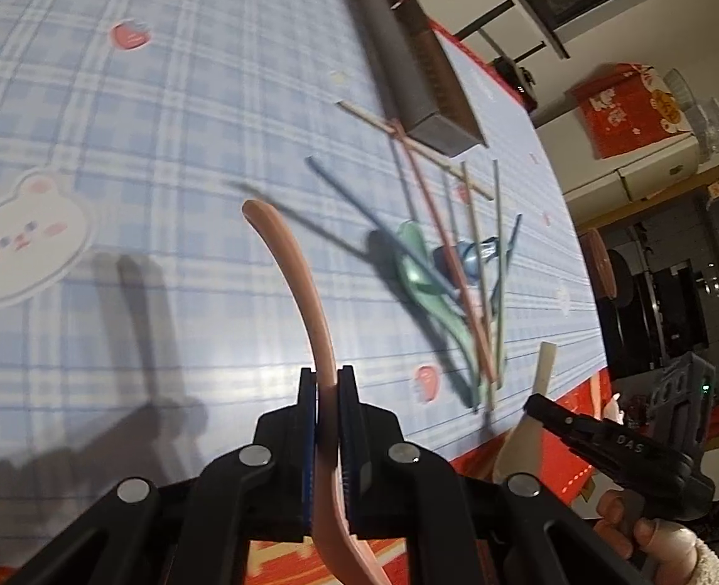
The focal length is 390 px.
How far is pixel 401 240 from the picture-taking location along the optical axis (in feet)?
0.761

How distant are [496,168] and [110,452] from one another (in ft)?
1.471

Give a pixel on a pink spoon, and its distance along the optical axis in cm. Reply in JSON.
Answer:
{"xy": [304, 291], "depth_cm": 11.5}

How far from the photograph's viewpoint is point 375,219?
0.713 ft

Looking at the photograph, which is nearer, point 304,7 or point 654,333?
point 304,7

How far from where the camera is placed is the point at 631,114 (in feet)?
4.853

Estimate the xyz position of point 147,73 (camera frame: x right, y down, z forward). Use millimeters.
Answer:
(-115, -122, 166)

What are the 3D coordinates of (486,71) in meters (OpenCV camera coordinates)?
(0.276, -0.455, 0.683)

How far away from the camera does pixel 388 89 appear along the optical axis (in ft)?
1.116

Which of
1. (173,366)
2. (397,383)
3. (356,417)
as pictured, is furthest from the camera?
(397,383)

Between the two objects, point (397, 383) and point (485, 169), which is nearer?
point (397, 383)

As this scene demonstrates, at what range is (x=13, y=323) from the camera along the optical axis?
0.101m

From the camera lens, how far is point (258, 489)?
0.070 m

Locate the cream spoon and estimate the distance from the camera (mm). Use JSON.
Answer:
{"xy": [542, 366], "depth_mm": 299}

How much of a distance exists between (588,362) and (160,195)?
65.0 cm

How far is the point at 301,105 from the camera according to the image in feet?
0.805

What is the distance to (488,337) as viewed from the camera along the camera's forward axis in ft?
0.957

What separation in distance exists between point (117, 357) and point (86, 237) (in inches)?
2.05

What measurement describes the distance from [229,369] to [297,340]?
41 millimetres
